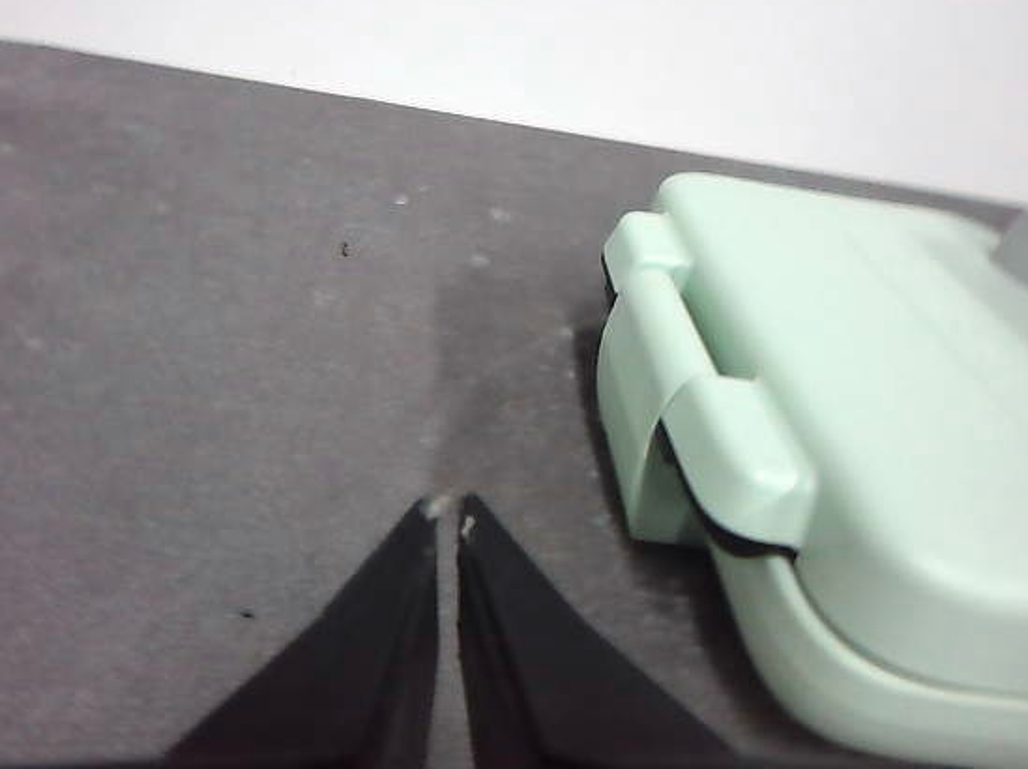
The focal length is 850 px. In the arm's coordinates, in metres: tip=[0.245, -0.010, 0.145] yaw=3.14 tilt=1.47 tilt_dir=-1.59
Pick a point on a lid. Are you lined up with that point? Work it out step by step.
Lid: pixel (849, 421)
Where the gripper would land if lowered straight down: below the image
Error right in the image ≈ 0.116 m
Error up in the image ≈ 0.101 m
Image right, in the arm's axes = (cos(yaw), sin(yaw)) = (cos(3.14), sin(3.14)) = (-1.000, 0.002)
Image up, in the arm's axes = (-sin(yaw), cos(yaw)) = (-0.002, -1.000)
Move = error right * image right + error up * image up = 0.116 * (-1.000, 0.002) + 0.101 * (-0.002, -1.000) = (-0.116, -0.101) m
Target = tip + move = (0.245, -0.010) + (-0.116, -0.101) = (0.129, -0.111) m
Length of the move = sqrt((-0.116)^2 + (-0.101)^2) = 0.154 m
Lined up (within 0.02 m)? 0.154 >= 0.02, so no
